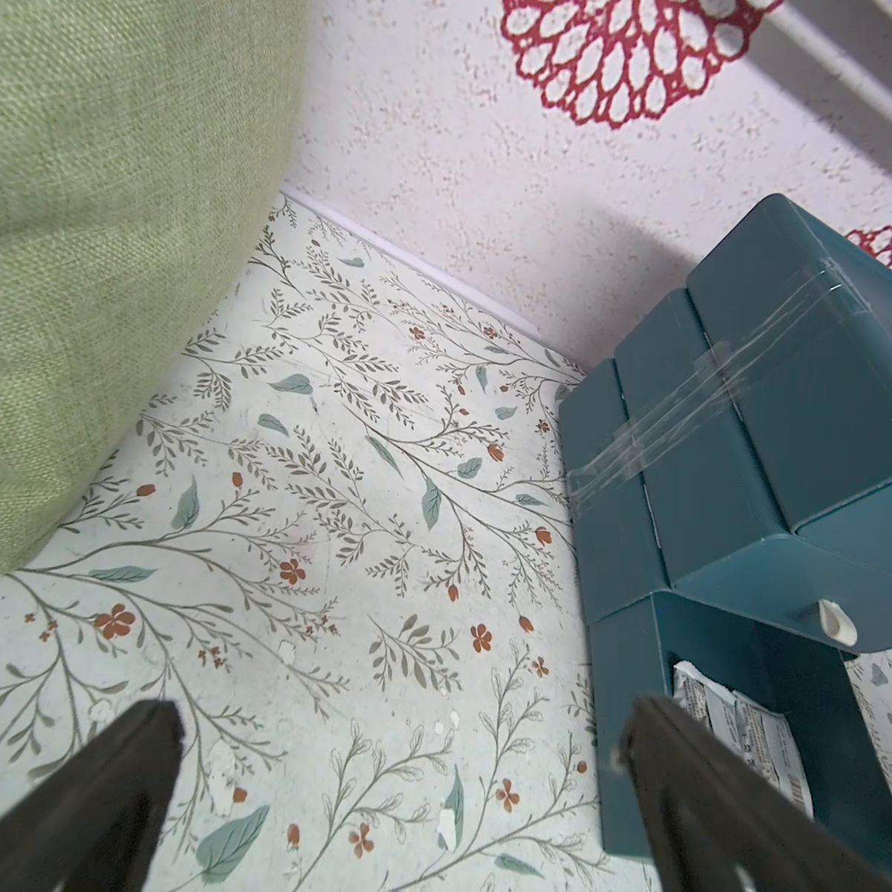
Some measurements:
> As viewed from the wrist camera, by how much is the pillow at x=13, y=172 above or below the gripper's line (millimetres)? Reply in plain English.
The gripper-frame vertical offset from the gripper line to the pillow comes out to 88 millimetres up.
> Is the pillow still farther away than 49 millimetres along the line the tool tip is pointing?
Yep
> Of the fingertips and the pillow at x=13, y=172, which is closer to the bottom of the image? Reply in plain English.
The fingertips are nearer the bottom of the image than the pillow at x=13, y=172.
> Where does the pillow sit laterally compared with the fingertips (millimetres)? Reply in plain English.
With respect to the gripper tips, the lateral displacement of the pillow is 116 millimetres to the left.
